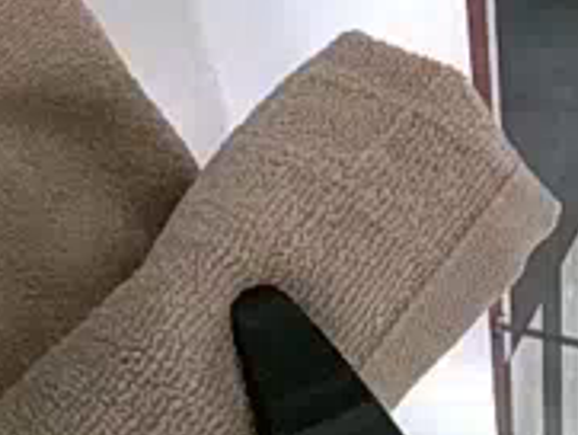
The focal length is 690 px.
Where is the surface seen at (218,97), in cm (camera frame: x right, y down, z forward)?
(-3.4, -5.7, 32.8)

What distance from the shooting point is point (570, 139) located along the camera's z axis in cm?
456.5

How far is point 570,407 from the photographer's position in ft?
17.24

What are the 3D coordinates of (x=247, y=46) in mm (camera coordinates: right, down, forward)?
(-21, -85, 341)

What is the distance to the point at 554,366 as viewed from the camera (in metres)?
4.76

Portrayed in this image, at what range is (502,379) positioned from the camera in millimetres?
3919

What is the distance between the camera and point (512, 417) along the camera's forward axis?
13.633 feet

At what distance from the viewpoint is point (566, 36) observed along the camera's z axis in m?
4.26

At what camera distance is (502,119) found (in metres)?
3.54

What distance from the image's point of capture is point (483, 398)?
0.69 metres

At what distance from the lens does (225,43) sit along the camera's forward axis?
327mm
